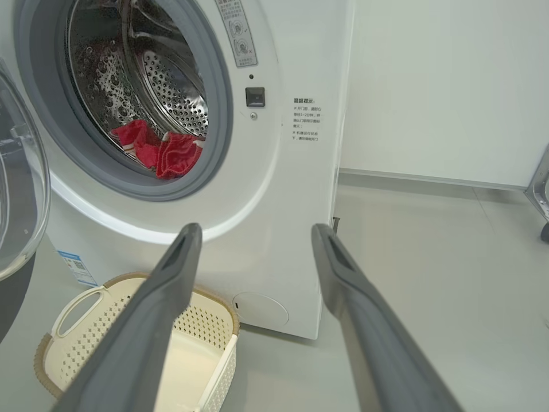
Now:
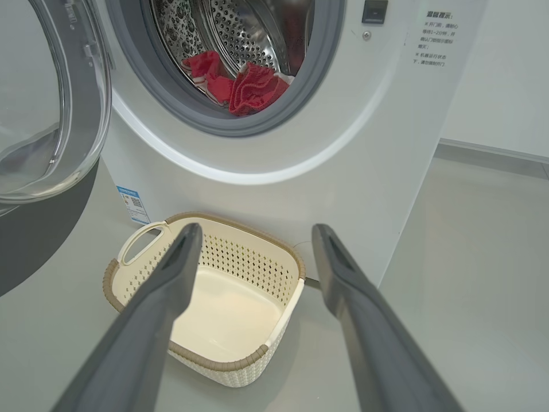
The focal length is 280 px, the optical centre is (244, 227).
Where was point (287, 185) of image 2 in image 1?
[214, 243]
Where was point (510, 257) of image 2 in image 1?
[445, 280]
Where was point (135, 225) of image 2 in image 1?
[80, 286]
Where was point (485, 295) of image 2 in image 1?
[423, 321]
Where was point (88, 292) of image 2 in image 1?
[32, 362]
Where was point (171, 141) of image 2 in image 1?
[104, 207]
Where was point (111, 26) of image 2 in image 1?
[34, 109]
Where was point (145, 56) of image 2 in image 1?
[71, 132]
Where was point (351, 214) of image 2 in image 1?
[276, 265]
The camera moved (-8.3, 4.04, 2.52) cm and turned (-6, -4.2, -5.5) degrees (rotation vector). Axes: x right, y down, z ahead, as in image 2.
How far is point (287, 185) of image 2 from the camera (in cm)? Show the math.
In image 1: (214, 243)
Lens distortion: small
Without the rotation = (214, 243) rotated by (6, 4.2, 5.5) degrees = (235, 212)
Parallax in x = 235 - 287 = -52 px
Pixels from centre = 235 - 244 = -9 px
Depth = (focal length · move right - pixels from centre · move ahead) / parallax = (280 · (-8.3) - (-9) · 2.52) / (-52) = (-2324 - (-22.68)) / (-52) = -2301.32 / (-52) = 44.3 cm
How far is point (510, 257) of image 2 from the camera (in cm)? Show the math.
In image 1: (445, 280)
Lens distortion: too large to triangulate
Depth by eye ≈ 62.3 cm
